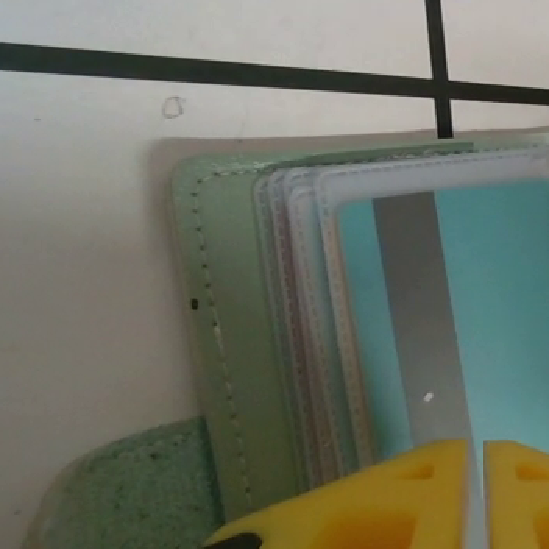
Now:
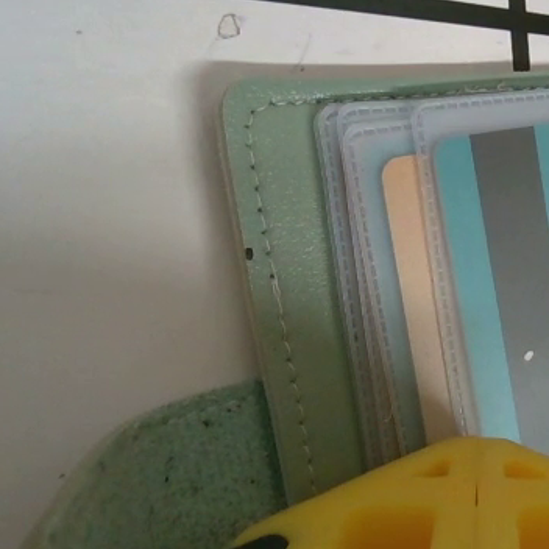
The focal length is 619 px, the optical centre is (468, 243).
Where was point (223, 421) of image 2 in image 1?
[170, 454]
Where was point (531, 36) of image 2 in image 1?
[453, 102]
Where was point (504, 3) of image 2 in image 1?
[428, 74]
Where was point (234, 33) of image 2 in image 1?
[178, 113]
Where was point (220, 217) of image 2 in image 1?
[166, 274]
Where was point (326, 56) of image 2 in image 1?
[263, 129]
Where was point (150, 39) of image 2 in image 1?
[103, 122]
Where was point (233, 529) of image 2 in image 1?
out of view
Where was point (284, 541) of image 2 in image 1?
on the gripper
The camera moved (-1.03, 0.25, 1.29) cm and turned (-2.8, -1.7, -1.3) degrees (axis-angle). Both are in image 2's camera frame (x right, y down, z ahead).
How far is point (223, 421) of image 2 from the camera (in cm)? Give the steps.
Match in image 1: (170, 454)
Lens distortion: small
With the camera's turn undone = (170, 454) rotated by (2.8, 1.7, 1.3) degrees = (192, 412)
Shift in x = 192 - 223 = -31 px
Pixels from centre = 192 - 468 = -276 px
Depth = (focal length * move right - pixels from centre * move ahead) / shift = (619 * (-1.03) - (-276) * 1.29) / (-31) = (-637.57 - (-356.04)) / (-31) = -281.53 / (-31) = 9.1 cm
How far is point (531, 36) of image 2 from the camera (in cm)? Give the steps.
Match in image 1: (453, 102)
Lens distortion: small
With the camera's turn undone = (453, 102) rotated by (2.8, 1.7, 1.3) degrees = (475, 70)
Shift in x = 475 - 531 = -56 px
Pixels from centre = 475 - 468 = 7 px
Depth = (focal length * move right - pixels from centre * move ahead) / shift = (619 * (-1.03) - 7 * 1.29) / (-56) = (-637.57 - 9.03) / (-56) = -646.6 / (-56) = 11.5 cm
